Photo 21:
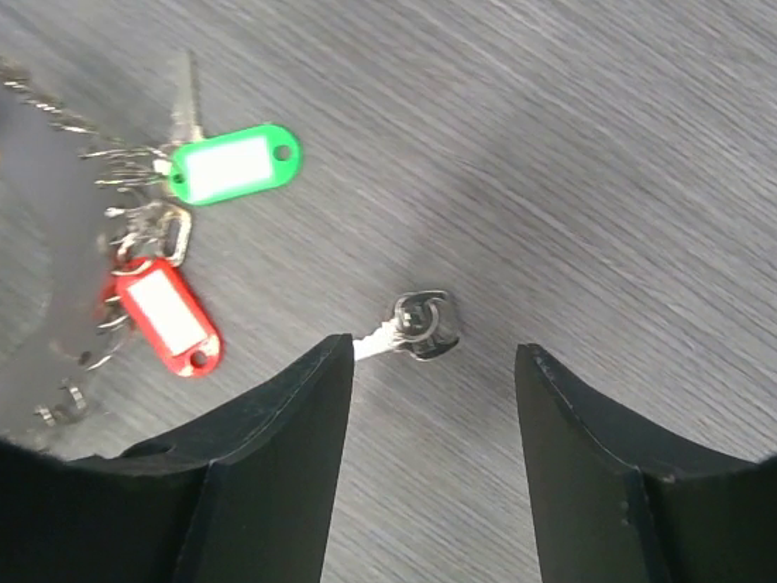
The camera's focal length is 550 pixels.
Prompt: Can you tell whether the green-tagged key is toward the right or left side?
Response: Left

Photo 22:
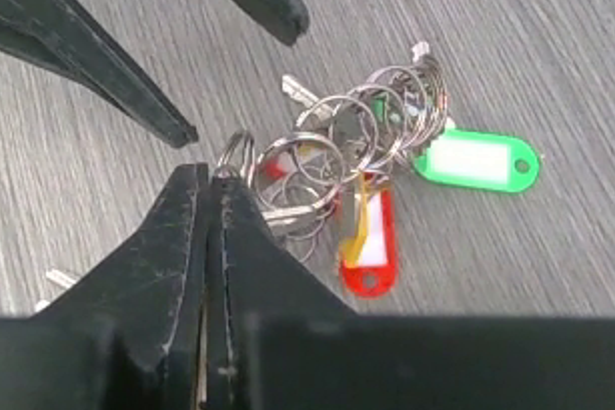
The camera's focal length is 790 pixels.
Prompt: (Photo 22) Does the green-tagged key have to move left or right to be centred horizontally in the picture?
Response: Left

